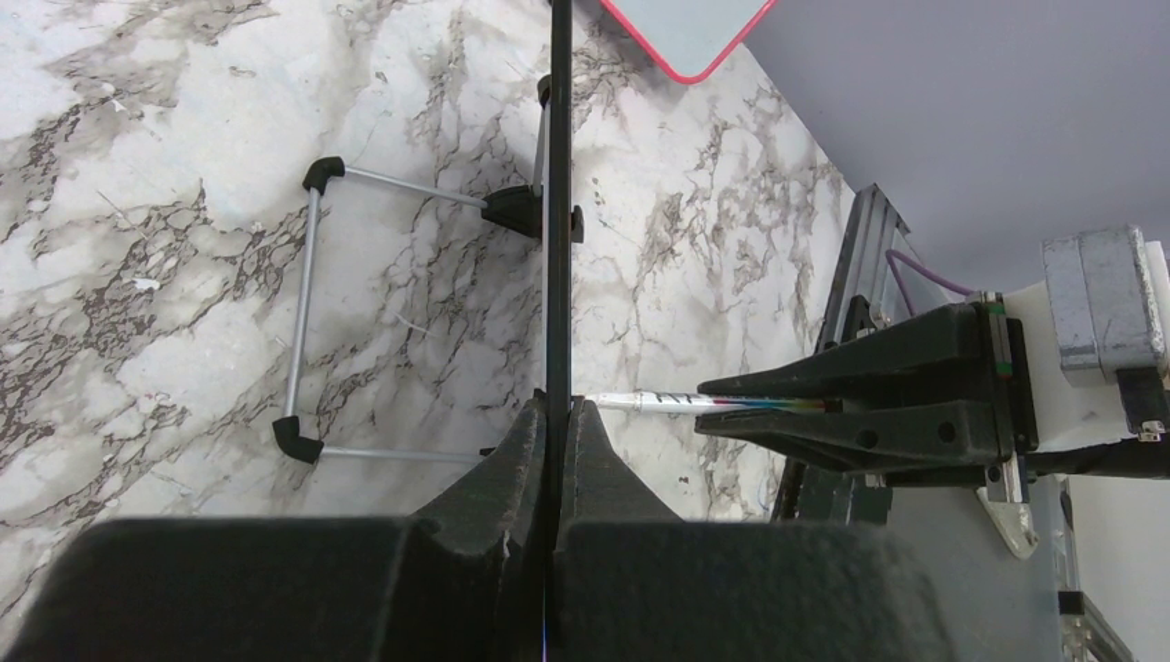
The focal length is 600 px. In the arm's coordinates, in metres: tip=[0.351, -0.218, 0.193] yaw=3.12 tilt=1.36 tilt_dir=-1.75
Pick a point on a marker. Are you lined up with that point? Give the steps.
Marker: at (656, 403)
Spot straight below the gripper: (353, 506)
Gap right in the image ≈ 0.106 m
Gap up in the image ≈ 0.045 m
Image right, in the arm's axes = (cos(yaw), sin(yaw)) = (cos(3.12), sin(3.12)) = (-1.000, 0.022)
Image up, in the arm's axes = (-sin(yaw), cos(yaw)) = (-0.022, -1.000)
Move = gap right × image right + gap up × image up = 0.106 × (-1.000, 0.022) + 0.045 × (-0.022, -1.000) = (-0.107, -0.043) m
Goal = tip + move = (0.351, -0.218) + (-0.107, -0.043) = (0.244, -0.261) m
Distance to move = √((-0.107)² + (-0.043)²) = 0.115 m
Lined up (within 0.02 m)? 0.115 ≥ 0.02, so no
